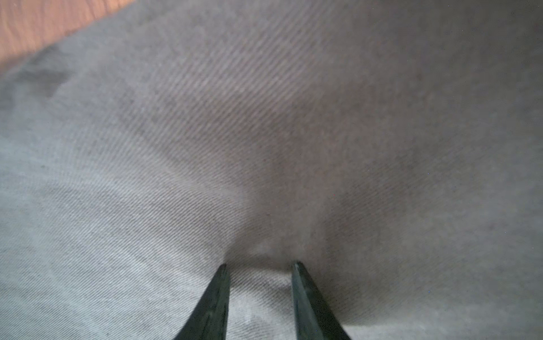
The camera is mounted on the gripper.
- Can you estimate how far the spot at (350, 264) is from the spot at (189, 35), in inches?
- 4.4 inches
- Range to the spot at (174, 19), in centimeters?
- 7.0 centimeters
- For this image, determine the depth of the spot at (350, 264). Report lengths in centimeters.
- 8.8 centimeters
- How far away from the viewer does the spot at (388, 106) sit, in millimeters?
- 70 millimeters
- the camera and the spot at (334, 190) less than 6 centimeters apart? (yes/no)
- no
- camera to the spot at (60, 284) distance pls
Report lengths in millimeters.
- 112 millimeters
